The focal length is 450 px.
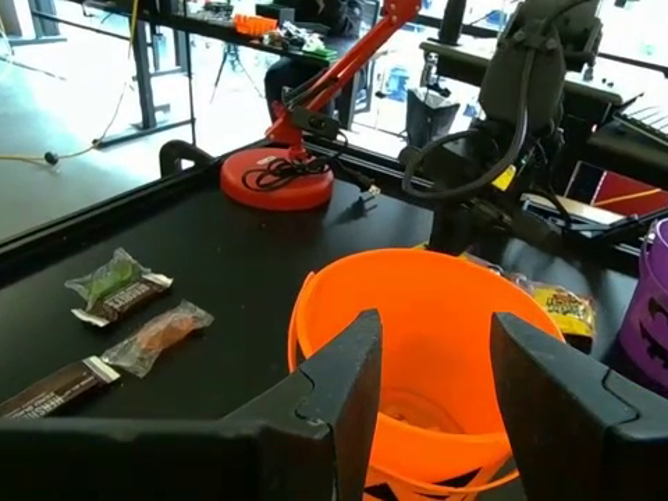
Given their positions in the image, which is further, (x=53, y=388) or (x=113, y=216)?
(x=113, y=216)

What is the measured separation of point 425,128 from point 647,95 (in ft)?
6.937

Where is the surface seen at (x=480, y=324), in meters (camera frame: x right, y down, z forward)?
(0.099, 0.050, 0.294)

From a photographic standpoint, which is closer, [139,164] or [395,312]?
[395,312]

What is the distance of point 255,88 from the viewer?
364.2cm

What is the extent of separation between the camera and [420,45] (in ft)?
3.313

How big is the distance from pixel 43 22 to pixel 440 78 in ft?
14.411

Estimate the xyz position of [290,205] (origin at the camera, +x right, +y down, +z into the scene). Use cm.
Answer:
(-5.2, -5.6, 56.6)

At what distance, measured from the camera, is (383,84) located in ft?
9.738

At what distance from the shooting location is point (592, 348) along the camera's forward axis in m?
0.409

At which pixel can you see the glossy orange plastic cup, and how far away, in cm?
(412, 350), 32.3 cm

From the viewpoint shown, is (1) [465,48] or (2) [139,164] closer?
(1) [465,48]

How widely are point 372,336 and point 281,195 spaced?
48.1 centimetres

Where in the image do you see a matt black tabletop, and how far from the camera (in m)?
[142, 265], 0.451 m

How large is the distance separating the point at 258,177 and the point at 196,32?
6.046 ft

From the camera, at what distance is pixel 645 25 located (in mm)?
2522

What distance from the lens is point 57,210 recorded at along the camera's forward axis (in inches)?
84.60

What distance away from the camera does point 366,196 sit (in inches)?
24.74

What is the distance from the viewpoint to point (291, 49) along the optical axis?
194.0 cm
